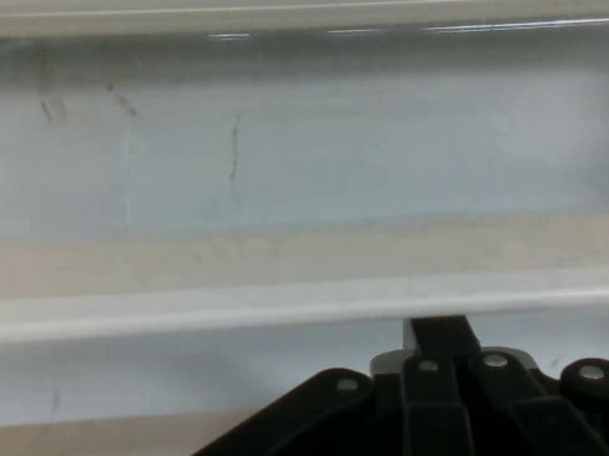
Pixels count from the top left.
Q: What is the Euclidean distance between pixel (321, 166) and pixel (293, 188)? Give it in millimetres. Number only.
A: 20
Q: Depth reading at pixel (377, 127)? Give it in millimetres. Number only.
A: 422
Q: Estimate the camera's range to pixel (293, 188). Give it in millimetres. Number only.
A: 423
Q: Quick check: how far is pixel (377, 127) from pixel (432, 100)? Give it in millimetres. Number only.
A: 34
